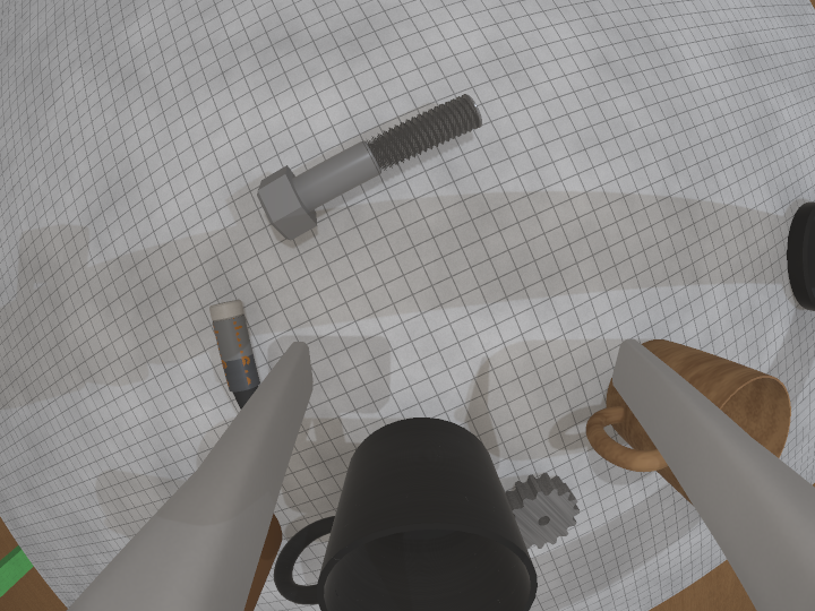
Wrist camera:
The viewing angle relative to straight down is 7°.
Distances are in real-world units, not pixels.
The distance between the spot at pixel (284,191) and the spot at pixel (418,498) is 6in.
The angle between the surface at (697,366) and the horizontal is 90°.
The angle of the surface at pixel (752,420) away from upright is 0°.
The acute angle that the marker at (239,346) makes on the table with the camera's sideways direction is 80°.
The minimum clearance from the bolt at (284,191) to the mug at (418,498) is 4in.
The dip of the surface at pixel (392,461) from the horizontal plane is 90°.
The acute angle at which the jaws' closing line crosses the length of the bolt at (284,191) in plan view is 27°.
